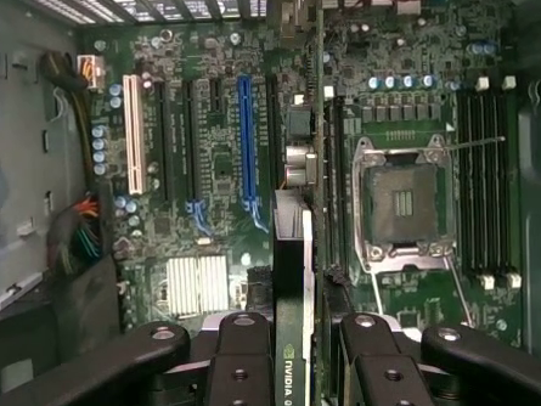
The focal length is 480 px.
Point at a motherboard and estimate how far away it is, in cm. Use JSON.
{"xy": [203, 117], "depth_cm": 35.8}
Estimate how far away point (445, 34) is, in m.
0.361
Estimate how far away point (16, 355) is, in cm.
23.0
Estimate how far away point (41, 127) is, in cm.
29.6
